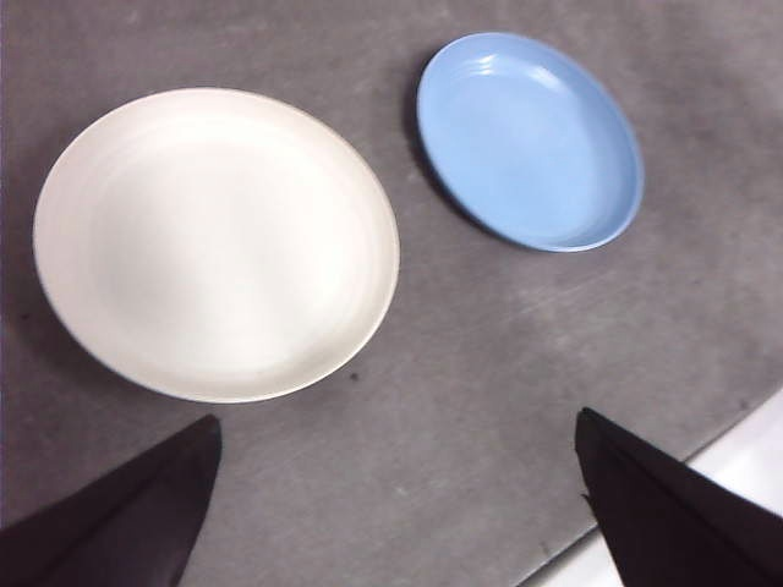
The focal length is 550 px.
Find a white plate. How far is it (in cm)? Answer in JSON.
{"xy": [215, 242], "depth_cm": 34.6}
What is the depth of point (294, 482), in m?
0.32
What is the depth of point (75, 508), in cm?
8.4
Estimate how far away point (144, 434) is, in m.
0.30
